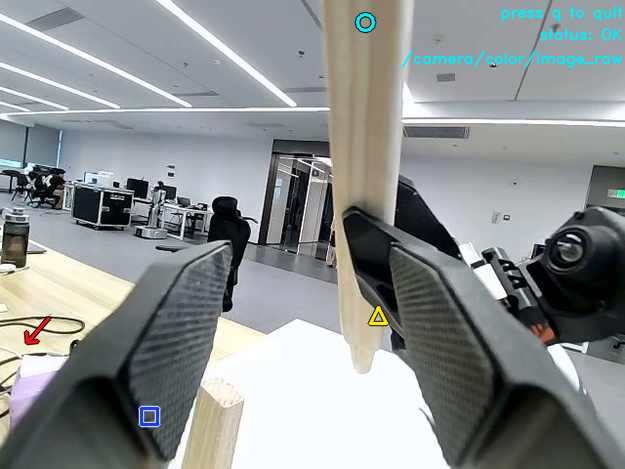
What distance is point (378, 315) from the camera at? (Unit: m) 0.139 m or so.
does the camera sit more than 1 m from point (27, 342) Nope
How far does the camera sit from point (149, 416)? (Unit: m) 0.055 m.
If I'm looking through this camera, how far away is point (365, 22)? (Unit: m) It's roughly 0.082 m from the lens.
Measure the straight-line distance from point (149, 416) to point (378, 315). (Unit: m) The distance is about 0.105 m.
